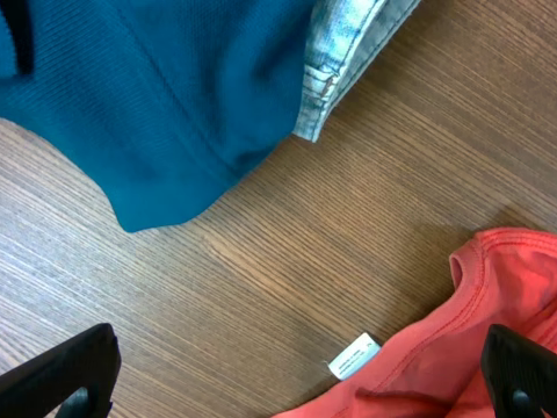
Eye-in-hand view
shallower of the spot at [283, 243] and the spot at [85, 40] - the spot at [85, 40]
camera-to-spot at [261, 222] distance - 224 mm
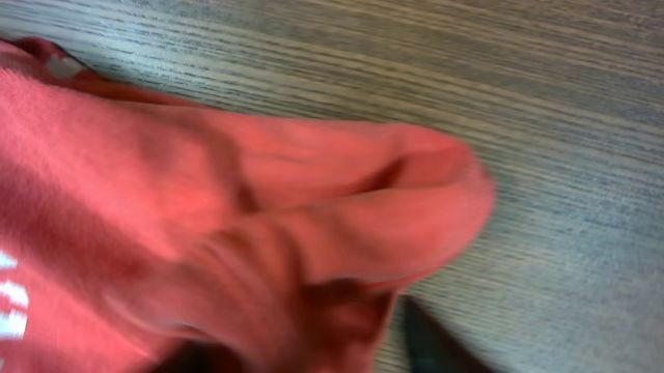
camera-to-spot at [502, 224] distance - 125 mm
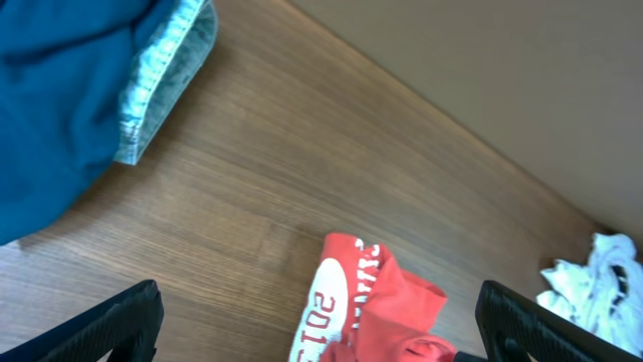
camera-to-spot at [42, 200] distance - 235 mm
